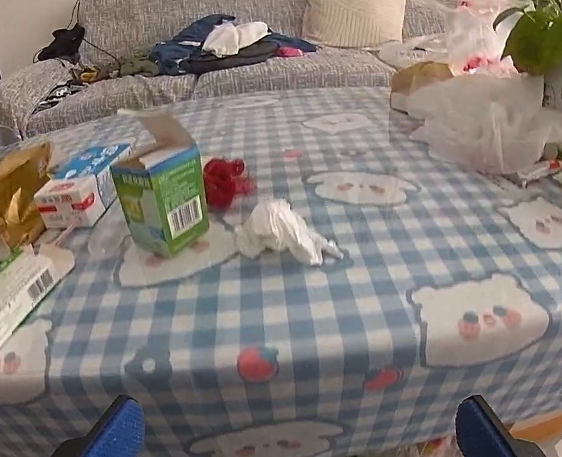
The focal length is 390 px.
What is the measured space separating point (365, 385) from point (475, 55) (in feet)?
1.798

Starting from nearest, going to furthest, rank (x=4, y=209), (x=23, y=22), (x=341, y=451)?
(x=341, y=451) → (x=4, y=209) → (x=23, y=22)

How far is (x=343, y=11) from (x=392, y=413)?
1645 mm

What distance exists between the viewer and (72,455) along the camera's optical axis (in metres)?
0.070

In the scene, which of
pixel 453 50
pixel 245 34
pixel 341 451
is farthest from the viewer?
pixel 245 34

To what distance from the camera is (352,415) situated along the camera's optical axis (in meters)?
0.249

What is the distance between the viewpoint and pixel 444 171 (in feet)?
1.323

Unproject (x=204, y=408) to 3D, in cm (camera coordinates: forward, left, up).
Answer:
(22.6, 5.1, -11.3)

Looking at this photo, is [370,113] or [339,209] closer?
[339,209]

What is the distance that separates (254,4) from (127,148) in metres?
1.483

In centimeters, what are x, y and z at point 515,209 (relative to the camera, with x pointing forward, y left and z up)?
(33.4, -22.9, 2.7)

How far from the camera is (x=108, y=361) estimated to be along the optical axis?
215 mm

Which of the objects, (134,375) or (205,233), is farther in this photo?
(205,233)

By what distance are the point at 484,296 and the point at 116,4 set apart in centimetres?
194.6

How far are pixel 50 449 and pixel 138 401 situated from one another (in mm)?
137

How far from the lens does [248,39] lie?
1362 millimetres

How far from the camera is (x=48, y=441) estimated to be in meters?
0.243

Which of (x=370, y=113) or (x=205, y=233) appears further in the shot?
(x=370, y=113)

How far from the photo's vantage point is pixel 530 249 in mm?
280

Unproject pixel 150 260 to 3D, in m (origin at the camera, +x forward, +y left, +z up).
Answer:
(0.296, 0.104, -0.023)

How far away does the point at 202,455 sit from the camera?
10.57 inches

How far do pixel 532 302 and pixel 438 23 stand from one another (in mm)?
1817

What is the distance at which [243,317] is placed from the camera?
0.240m
